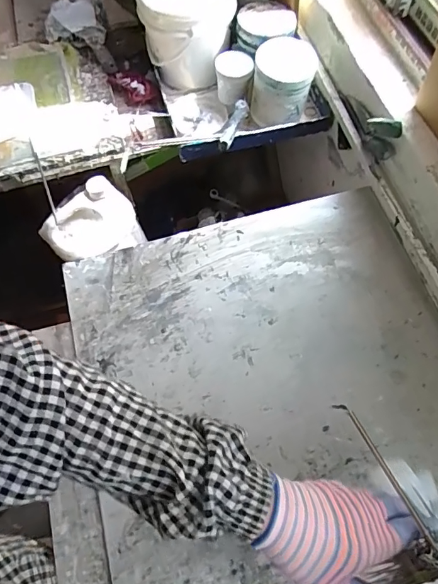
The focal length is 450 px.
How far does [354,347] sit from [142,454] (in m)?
0.472

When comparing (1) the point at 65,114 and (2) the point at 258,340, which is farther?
(1) the point at 65,114

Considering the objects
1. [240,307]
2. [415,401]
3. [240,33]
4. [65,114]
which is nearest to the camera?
[415,401]

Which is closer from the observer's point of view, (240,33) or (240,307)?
(240,307)

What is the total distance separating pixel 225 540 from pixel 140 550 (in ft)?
0.383

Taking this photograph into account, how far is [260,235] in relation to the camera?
0.820m

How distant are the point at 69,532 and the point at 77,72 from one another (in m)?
0.918

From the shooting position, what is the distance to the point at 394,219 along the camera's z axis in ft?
2.518

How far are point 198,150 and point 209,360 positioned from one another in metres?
0.425

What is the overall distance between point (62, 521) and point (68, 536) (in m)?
0.022

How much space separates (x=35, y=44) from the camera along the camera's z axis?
1.000 m

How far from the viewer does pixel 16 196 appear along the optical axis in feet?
3.092

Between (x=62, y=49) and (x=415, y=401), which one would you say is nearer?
(x=415, y=401)

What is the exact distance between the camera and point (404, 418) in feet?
2.214

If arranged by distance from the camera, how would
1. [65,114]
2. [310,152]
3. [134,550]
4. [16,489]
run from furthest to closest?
[310,152] > [65,114] > [134,550] > [16,489]

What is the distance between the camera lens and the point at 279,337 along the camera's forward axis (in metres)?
0.737

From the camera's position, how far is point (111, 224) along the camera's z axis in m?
0.998

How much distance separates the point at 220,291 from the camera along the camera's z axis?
0.780 m

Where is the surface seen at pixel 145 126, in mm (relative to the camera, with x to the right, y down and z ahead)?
(-153, -347, 948)

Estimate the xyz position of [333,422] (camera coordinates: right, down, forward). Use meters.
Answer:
(0.173, 0.196, 0.681)

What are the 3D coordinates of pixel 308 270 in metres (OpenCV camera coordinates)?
(0.155, -0.038, 0.785)

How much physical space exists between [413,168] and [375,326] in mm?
253

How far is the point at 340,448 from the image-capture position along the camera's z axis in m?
0.664
